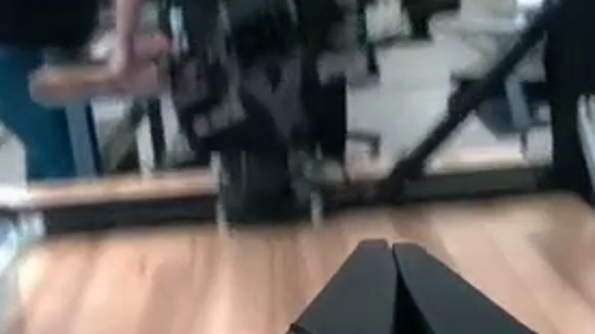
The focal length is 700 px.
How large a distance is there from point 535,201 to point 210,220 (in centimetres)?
38.6

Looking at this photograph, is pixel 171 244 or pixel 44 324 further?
pixel 171 244

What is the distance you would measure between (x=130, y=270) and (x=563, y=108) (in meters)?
0.52

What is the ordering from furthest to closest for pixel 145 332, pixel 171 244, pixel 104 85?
pixel 104 85, pixel 171 244, pixel 145 332

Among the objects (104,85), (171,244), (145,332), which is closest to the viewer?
(145,332)

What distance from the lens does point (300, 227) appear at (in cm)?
79.8

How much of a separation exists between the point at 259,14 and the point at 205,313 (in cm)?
27.1

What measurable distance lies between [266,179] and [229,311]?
0.23m

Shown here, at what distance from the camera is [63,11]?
203.1 centimetres

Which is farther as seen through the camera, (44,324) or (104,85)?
(104,85)

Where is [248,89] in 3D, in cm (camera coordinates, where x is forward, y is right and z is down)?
(62.3, -4.2, -6.9)

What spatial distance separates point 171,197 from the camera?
2.913 feet

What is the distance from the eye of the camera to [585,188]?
82.4 cm

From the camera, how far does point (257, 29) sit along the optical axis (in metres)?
0.62

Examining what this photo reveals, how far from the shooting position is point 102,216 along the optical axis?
0.84 meters

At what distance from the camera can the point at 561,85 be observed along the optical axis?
0.80 metres

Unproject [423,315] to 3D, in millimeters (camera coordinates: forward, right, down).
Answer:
(80, 15, 17)

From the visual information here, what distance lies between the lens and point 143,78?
1.80 m

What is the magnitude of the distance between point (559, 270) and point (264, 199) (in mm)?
340

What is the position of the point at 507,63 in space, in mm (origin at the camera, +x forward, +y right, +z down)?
(795, 243, -119)

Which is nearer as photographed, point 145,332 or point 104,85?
point 145,332

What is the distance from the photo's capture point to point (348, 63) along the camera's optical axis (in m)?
0.64

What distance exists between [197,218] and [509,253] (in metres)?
0.36
